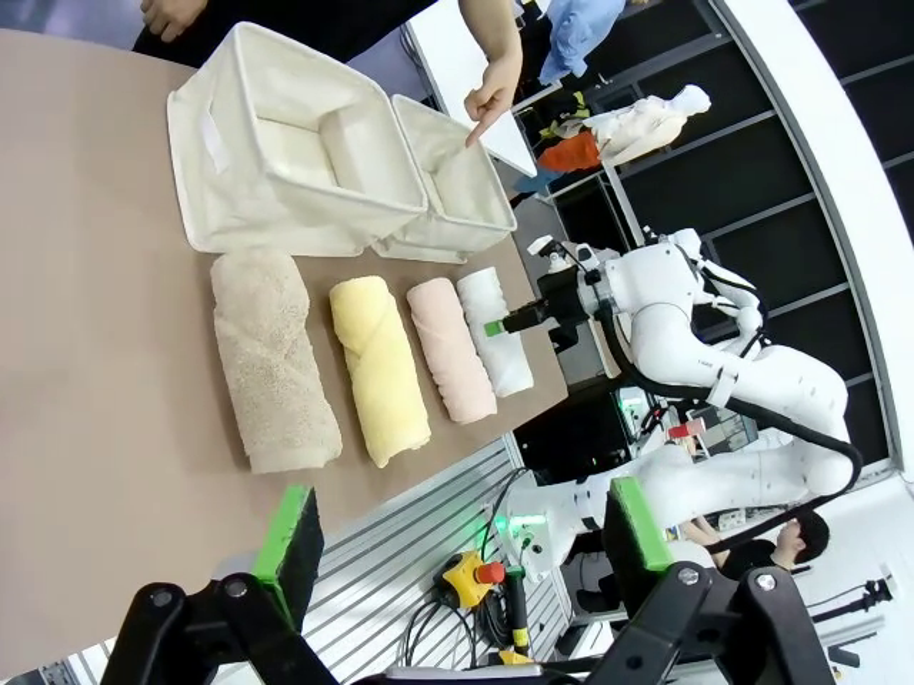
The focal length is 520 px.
| the yellow towel at (x=366, y=317) est. width (m) | 0.07 |
| the yellow towel at (x=366, y=317) end-to-end length (m) | 0.21 |
| distance from the tan towel at (x=283, y=414) to the yellow towel at (x=366, y=317) (m) | 0.19 |
| the yellow towel at (x=366, y=317) camera distance (m) | 0.59 |
